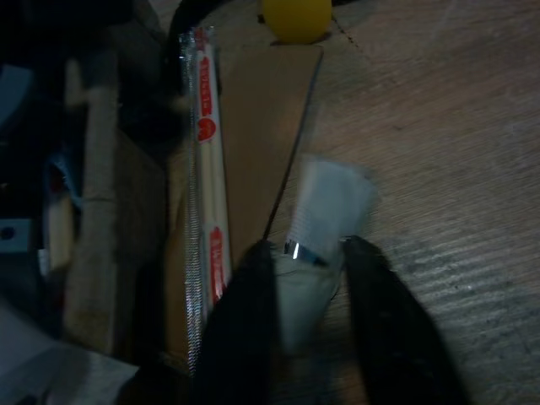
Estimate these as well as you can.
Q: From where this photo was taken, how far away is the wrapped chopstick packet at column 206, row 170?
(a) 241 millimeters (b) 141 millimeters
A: b
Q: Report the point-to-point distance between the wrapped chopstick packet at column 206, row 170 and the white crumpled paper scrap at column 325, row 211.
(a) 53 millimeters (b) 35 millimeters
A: a
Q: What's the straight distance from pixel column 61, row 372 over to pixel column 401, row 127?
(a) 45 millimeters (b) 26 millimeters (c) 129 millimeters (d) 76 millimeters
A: c
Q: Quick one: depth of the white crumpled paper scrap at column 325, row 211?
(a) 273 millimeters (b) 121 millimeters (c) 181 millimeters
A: b
